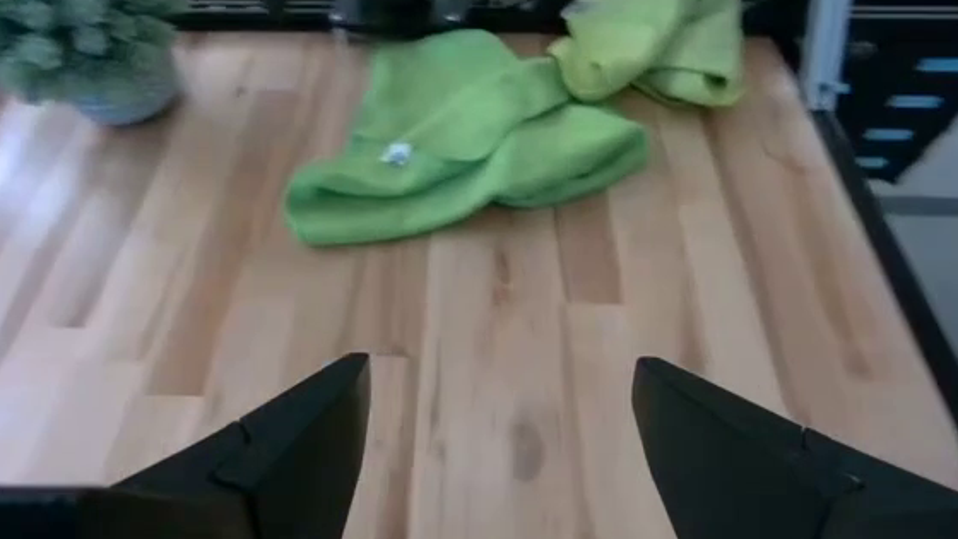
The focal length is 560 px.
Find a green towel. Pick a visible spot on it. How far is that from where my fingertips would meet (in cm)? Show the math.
Where the fingertips would meet: pixel (514, 384), depth: about 11.0 cm
Green towel: pixel (654, 40), depth: about 44.8 cm
Forward = object depth - fingertip depth = 44.8 - 11.0 = 33.8 cm
Right of the fingertips: about 14.6 cm
Down from the fingertips: about -22.1 cm
Total distance = sqrt(forward^2 + right^2 + down^2) = sqrt(33.8^2 + 14.6^2 + (-22.1)^2) = 42.9 cm
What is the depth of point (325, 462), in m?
0.079
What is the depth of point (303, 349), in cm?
35.3
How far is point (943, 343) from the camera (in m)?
0.349
